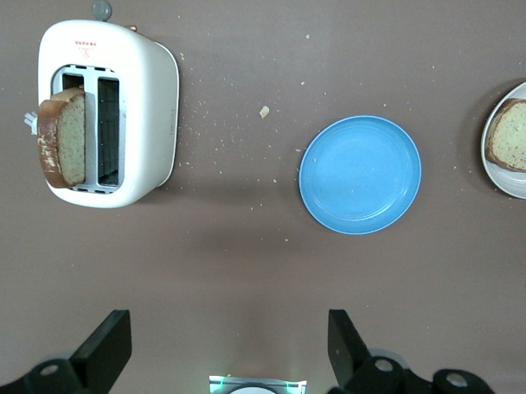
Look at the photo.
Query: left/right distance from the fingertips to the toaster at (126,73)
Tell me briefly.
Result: Looks like 13.3 cm left.
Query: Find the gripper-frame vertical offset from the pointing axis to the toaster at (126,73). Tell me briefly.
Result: Around 17.6 cm up, I think.
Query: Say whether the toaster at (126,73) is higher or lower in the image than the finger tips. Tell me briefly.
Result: In the image, the toaster at (126,73) appears higher than the finger tips.
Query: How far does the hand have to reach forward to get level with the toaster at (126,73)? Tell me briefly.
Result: Estimated 23.3 cm.
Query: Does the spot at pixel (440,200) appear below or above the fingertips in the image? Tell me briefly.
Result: In the image, the spot at pixel (440,200) is above the fingertips.
